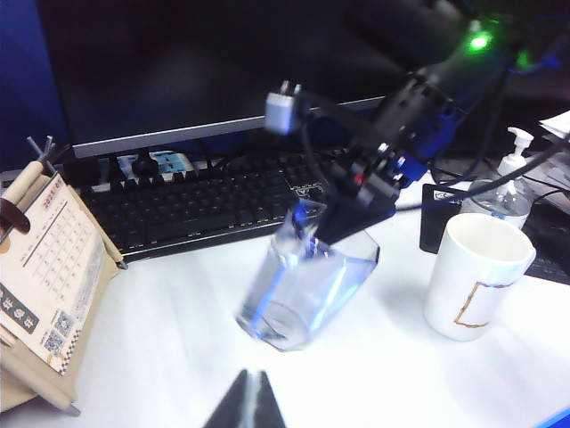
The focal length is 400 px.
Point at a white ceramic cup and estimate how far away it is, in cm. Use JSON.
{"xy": [471, 282], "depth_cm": 39.8}
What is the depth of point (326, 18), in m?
0.529
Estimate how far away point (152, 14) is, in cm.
41.6
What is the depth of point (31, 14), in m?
0.516
